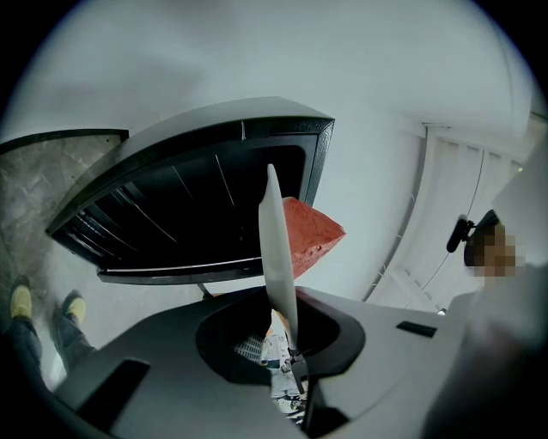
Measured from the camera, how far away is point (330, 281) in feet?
5.34

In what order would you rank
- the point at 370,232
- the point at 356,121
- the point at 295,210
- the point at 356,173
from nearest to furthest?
the point at 295,210 < the point at 356,121 < the point at 356,173 < the point at 370,232

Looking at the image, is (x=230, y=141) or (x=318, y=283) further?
(x=318, y=283)

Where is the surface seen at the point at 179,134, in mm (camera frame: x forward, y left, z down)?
(120, 115, -102)

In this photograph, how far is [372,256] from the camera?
1517 millimetres

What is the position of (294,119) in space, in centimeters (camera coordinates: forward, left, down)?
(13.2, -2.4, -12.0)

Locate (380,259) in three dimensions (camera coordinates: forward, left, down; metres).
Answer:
(1.595, -1.630, 0.610)

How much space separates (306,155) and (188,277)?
53.4 cm

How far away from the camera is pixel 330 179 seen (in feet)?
3.09

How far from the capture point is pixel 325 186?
38.11 inches

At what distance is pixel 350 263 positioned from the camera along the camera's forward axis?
1501mm

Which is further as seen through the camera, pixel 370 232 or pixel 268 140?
pixel 370 232

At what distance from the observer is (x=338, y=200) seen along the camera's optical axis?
104.6 centimetres

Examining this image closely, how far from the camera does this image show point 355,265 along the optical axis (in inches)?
60.40

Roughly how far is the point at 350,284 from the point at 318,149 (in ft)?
7.62

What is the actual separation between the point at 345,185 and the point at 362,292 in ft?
8.00

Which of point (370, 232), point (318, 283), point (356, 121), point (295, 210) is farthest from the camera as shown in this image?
point (318, 283)

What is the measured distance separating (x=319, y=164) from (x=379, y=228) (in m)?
1.63

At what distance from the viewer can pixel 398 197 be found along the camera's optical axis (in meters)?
1.10

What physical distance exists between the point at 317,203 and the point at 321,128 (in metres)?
0.95

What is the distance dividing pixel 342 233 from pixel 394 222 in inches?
73.71

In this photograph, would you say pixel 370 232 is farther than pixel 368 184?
Yes

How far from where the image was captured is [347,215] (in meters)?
1.13
